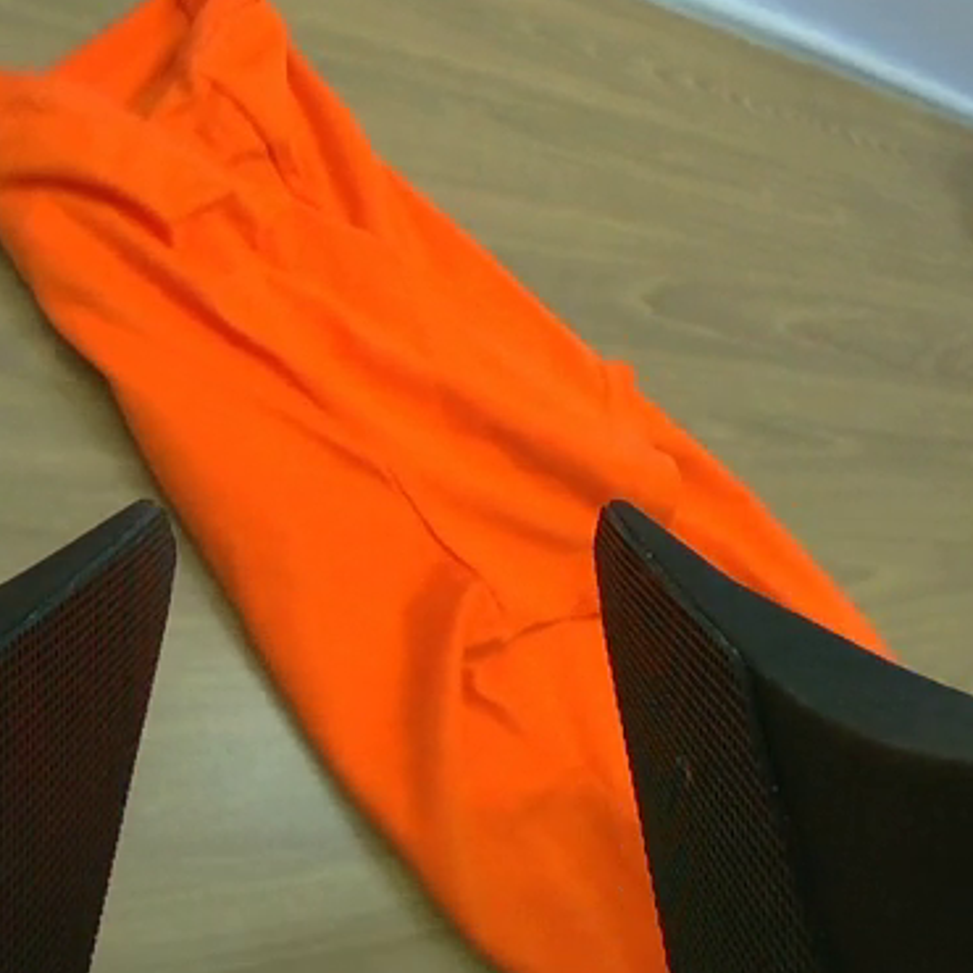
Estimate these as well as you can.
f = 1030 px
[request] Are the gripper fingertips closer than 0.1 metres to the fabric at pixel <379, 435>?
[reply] no
